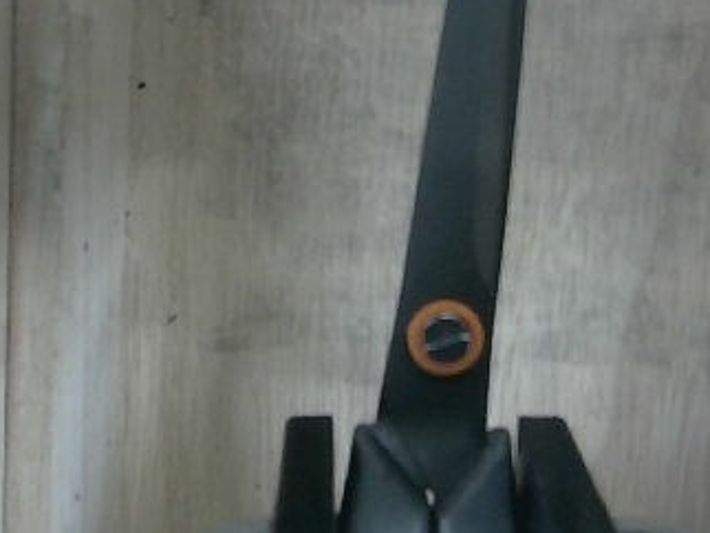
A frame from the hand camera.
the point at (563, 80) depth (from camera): 20 cm.
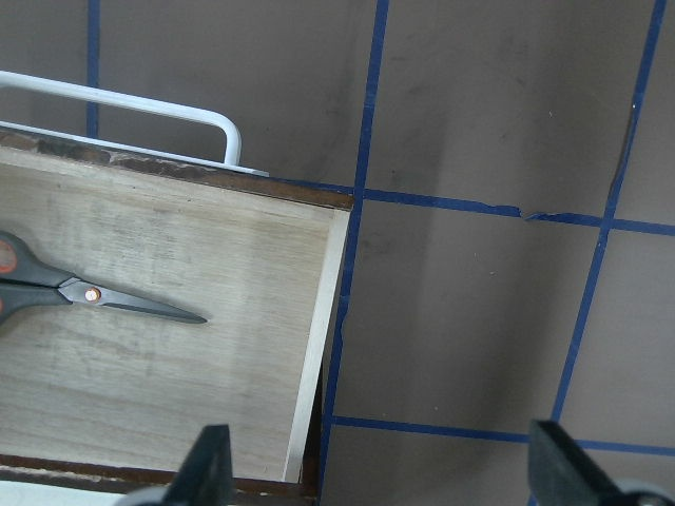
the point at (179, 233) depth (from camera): 34 cm.
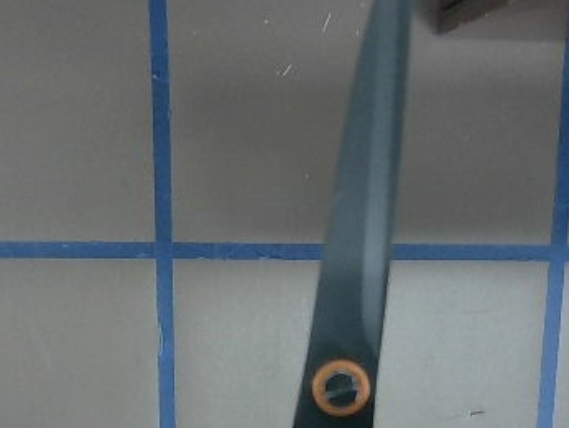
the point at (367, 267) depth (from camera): 14 cm.
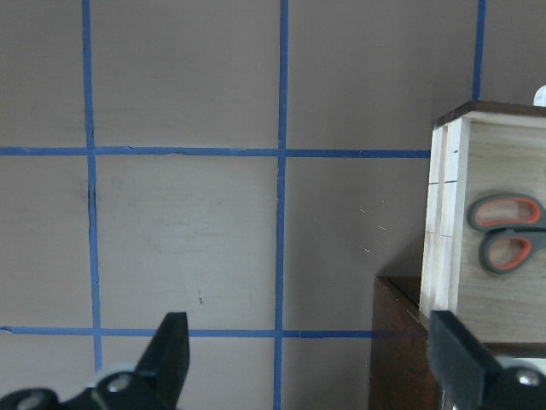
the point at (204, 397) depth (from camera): 53 cm.
